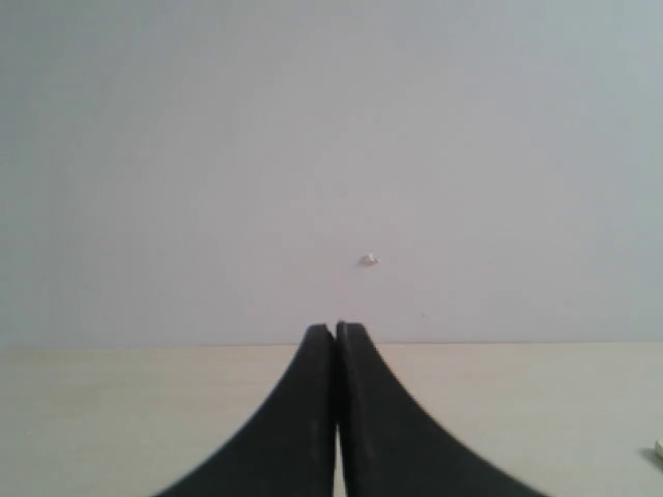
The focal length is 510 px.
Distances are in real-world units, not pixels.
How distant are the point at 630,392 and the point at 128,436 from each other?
59.1 cm

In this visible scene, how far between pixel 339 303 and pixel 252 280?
5.07 inches

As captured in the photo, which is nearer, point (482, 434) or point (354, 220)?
point (482, 434)

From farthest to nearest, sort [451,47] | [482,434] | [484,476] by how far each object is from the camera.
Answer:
[451,47], [482,434], [484,476]

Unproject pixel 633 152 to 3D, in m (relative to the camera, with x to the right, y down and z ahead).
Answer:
(0.419, -0.100, 0.710)

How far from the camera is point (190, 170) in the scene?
66.3 cm

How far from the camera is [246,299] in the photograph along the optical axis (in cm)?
71.6

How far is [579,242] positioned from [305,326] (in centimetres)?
41.3

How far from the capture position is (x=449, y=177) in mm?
697

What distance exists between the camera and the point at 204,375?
647 mm

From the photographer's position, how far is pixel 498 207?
2.342ft

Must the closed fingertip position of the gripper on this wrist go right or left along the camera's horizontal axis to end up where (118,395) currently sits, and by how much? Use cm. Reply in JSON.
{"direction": "left", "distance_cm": 24.6}

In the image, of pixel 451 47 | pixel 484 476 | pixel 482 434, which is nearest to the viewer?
pixel 484 476

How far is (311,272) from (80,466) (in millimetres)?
351

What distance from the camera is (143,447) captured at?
1.652 ft

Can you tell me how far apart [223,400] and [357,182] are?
0.320 metres

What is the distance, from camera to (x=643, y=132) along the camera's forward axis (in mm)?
704

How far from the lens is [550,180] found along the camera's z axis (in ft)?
2.332

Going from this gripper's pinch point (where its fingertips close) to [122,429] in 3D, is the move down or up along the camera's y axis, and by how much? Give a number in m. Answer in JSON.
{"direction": "down", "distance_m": 0.179}

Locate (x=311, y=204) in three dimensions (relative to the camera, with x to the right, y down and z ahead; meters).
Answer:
(-0.025, -0.029, 0.689)

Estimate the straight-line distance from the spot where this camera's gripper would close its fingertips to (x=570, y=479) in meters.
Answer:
0.468

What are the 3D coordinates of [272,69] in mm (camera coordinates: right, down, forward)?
(-71, -195, 640)

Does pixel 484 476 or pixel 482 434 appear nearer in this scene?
pixel 484 476

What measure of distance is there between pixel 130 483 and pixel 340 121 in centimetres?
46.0

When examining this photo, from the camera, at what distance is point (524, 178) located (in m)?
0.707

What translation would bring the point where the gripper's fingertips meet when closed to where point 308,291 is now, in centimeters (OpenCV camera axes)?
(-3.2, 6.2, 60.2)

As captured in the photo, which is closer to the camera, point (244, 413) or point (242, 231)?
point (244, 413)
